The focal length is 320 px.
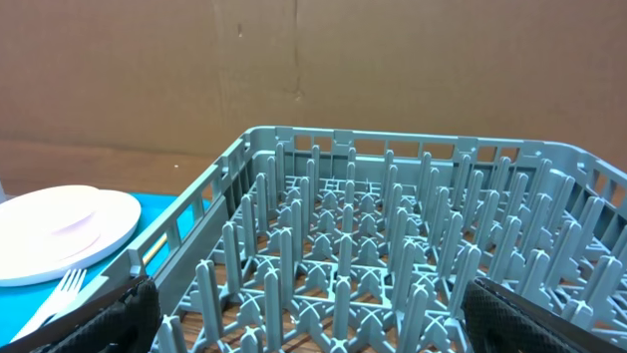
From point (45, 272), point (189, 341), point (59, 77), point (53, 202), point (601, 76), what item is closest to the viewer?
point (189, 341)

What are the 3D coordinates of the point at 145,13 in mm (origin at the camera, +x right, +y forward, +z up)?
(-304, 574, 294)

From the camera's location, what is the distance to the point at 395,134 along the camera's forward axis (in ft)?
1.629

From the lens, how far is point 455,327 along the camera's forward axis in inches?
11.14

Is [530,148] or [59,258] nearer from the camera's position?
[59,258]

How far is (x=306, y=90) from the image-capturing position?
1.919 ft

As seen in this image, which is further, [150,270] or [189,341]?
[150,270]

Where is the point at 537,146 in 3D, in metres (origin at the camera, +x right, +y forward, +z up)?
(0.333, 0.479, 0.045)

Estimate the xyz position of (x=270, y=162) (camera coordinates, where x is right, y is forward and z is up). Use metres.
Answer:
(-0.064, 0.480, 0.022)

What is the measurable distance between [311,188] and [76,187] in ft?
1.046

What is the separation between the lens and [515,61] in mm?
513

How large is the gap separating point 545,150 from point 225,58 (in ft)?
1.789

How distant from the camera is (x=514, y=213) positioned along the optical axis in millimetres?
435

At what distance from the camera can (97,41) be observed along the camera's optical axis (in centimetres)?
61.1

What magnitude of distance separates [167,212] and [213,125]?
1.270ft

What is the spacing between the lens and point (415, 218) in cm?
44.9

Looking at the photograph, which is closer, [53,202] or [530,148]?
[53,202]

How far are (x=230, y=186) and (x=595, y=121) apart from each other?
23.31 inches

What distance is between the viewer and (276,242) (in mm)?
390

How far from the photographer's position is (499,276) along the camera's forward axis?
334mm

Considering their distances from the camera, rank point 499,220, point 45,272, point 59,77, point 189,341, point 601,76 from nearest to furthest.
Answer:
point 189,341 < point 45,272 < point 499,220 < point 601,76 < point 59,77

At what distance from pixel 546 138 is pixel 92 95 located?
0.873 m

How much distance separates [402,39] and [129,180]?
0.530 metres
